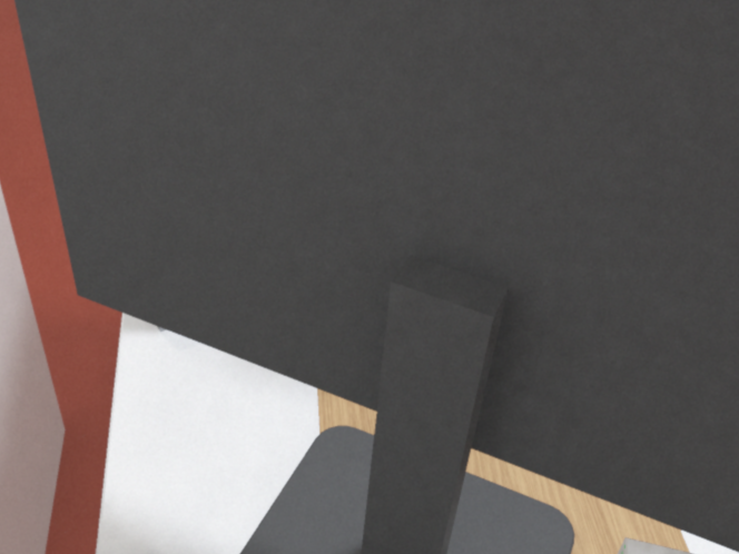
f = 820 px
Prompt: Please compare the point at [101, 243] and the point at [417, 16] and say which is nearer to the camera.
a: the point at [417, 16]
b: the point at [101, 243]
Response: a: the point at [417, 16]

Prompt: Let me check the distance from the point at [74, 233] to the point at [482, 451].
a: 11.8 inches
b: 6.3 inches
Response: a: 11.8 inches

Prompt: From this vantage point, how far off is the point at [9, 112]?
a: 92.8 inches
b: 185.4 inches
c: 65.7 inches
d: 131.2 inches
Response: a: 92.8 inches

